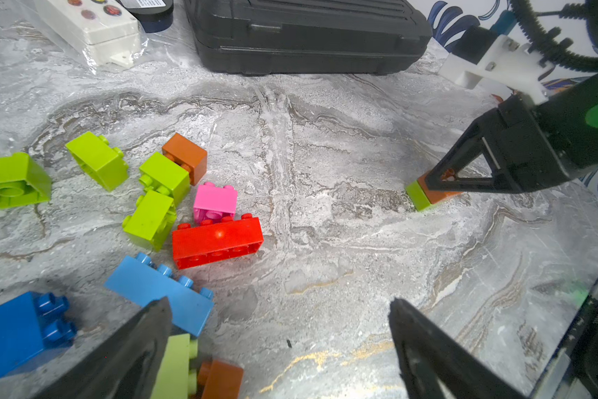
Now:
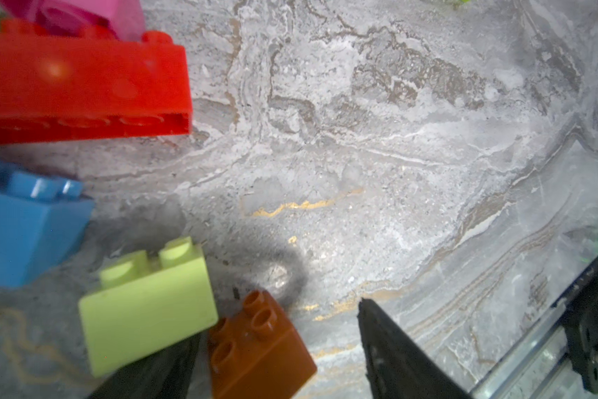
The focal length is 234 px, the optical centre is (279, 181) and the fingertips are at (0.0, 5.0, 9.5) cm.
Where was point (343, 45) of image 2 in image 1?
[322, 195]
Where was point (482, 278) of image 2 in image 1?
[467, 330]
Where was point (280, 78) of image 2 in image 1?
[294, 217]
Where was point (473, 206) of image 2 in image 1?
[437, 274]
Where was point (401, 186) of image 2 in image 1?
[378, 266]
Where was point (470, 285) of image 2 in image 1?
[458, 337]
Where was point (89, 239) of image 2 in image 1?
[214, 313]
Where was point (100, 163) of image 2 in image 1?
[218, 272]
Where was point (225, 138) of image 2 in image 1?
[272, 252]
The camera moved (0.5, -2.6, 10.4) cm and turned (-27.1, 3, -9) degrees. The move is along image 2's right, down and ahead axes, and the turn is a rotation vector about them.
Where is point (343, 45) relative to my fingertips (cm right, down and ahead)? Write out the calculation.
In image 1: (322, 195)
Lens distortion: small, but non-square pixels can throw off triangulation
Estimated depth ≈ 12.7 cm
Right of the camera ≈ 3.5 cm
Down from the camera ≈ -6.9 cm
Offset = (right, down, depth) − fingertips = (3.5, -6.9, 12.7) − (0.0, 5.0, 9.5) = (3.5, -11.9, 3.2) cm
Between the fingers? no
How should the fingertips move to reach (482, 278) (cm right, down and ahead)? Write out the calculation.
In image 1: (467, 330)
Lens distortion: small
With the camera's turn undone = (467, 330) rotated by (27.1, -3, 9) degrees = (406, 221)
Parallax in x = 406 − 482 = -76 px
Pixels from centre = 406 − 279 = 127 px
Depth = (focal length × move right − pixels from centre × move ahead) ÷ parallax = (234 × 0.5 − 127 × 10.4) ÷ (-76) = (117 − 1320.8) ÷ (-76) = -1203.8 ÷ (-76) = 15.8 cm
Right of the camera ≈ 13.8 cm
Down from the camera ≈ 6.1 cm
Offset = (right, down, depth) − fingertips = (13.8, 6.1, 15.8) − (0.0, 5.0, 9.5) = (13.8, 1.1, 6.3) cm
Between the fingers? no
